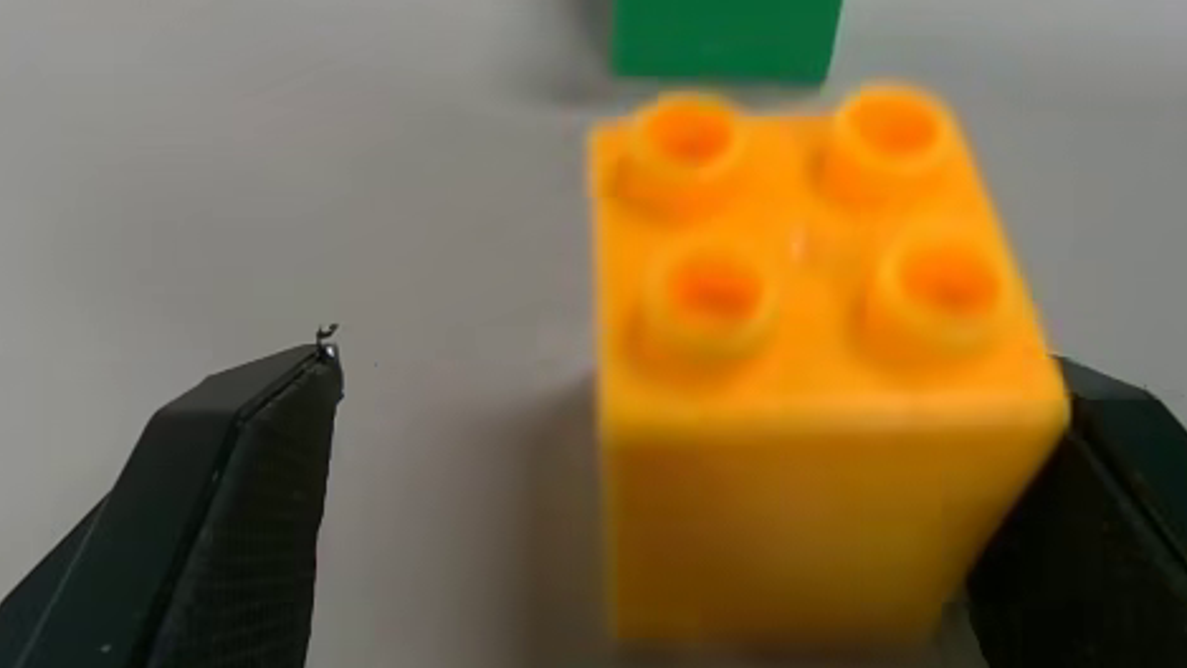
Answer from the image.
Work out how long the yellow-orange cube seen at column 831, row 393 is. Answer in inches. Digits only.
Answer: 1.8
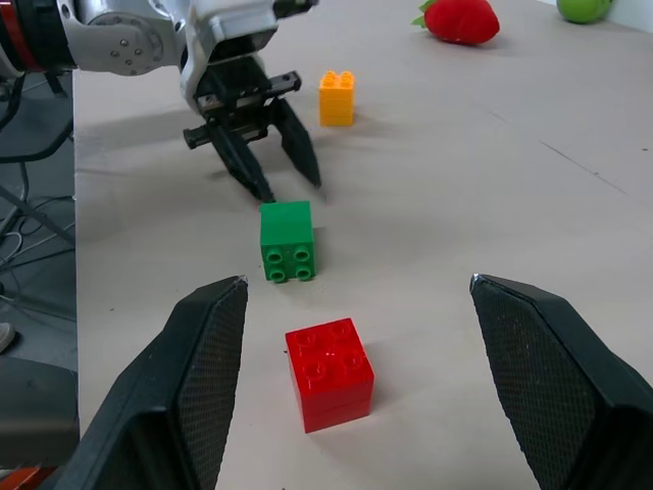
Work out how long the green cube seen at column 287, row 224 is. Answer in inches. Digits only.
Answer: 1.8
